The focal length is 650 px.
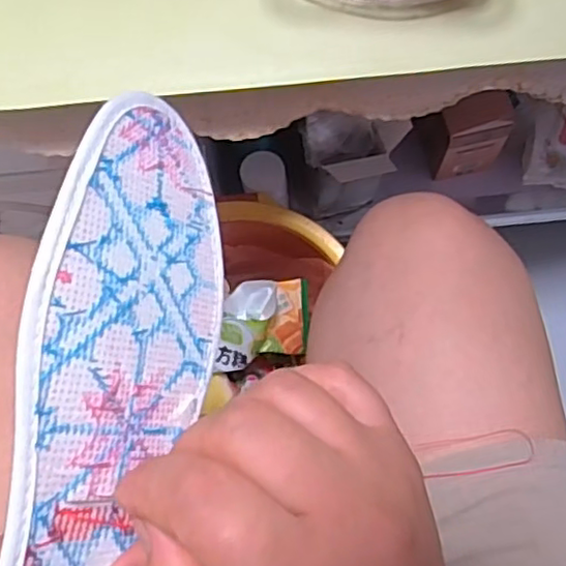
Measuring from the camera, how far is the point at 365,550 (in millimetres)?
172

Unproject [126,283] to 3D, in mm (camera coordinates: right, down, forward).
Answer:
(-53, -1, 225)

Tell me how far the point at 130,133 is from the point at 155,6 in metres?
0.24

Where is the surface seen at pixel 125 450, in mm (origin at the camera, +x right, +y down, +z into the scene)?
(-52, 54, 225)

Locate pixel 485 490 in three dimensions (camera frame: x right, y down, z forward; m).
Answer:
(0.121, 0.121, 0.398)

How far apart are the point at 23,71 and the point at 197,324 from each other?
0.881ft

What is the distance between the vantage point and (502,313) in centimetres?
44.4

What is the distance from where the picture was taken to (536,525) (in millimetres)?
391

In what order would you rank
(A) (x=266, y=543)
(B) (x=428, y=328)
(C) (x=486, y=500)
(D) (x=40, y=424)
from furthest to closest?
(B) (x=428, y=328)
(C) (x=486, y=500)
(D) (x=40, y=424)
(A) (x=266, y=543)

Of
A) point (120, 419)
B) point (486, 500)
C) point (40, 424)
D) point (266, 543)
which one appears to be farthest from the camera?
point (486, 500)

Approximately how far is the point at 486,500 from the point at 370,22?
311 mm

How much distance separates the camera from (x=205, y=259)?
10.25 inches

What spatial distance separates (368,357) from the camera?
0.45 m

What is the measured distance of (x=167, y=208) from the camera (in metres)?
0.24

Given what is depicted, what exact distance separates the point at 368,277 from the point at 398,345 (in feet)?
0.19

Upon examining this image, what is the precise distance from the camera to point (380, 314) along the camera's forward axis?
1.503 ft

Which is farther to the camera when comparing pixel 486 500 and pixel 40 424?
pixel 486 500

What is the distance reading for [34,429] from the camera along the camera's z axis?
200mm

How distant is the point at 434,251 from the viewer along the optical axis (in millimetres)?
459

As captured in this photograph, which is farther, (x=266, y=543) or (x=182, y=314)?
(x=182, y=314)

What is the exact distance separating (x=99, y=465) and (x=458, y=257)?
12.20 inches

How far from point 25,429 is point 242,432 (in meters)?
0.07

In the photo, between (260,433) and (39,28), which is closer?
(260,433)
